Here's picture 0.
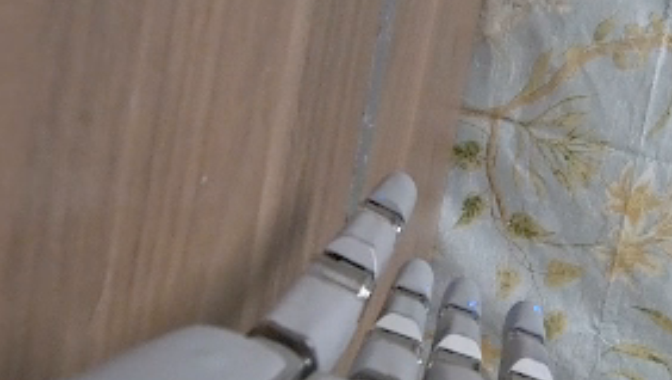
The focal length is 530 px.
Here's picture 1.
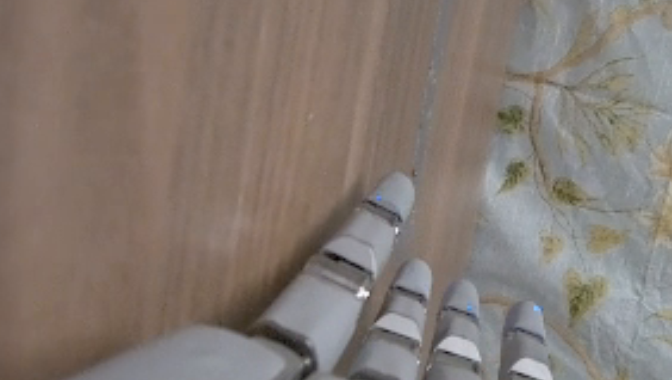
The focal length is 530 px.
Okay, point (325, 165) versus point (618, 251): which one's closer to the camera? Looks like point (325, 165).
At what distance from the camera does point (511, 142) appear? The depth is 0.524 m.
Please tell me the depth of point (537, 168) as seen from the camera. About 0.513 m from the camera.
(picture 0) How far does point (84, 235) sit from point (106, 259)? That's roughly 0.008 m.
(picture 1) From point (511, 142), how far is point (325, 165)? Roughly 0.393 m.
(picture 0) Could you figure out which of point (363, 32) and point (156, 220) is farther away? Point (363, 32) is further away.
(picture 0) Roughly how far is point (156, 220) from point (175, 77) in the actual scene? Estimated: 0.033 m.
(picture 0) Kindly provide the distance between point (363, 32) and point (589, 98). About 0.320 m.
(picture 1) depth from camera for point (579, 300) It's roughly 0.497 m from the lens.
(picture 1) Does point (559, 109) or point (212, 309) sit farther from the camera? Probably point (559, 109).
